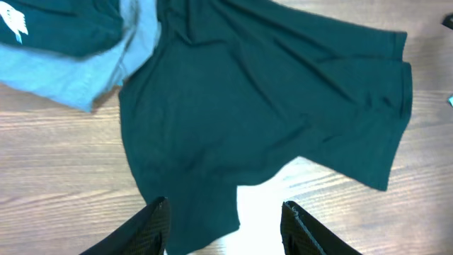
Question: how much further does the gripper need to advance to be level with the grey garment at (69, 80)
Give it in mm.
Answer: Around 288 millimeters.

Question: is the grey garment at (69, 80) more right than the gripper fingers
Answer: No.

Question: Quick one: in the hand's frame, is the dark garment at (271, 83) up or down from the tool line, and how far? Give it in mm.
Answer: Down: 56 millimeters.

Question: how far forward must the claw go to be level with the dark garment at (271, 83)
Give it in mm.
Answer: Around 400 millimeters.

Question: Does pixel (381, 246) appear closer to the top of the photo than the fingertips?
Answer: No.

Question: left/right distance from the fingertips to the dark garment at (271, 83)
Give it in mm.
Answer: Right: 92 millimeters.

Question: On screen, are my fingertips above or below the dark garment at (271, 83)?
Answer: Below.

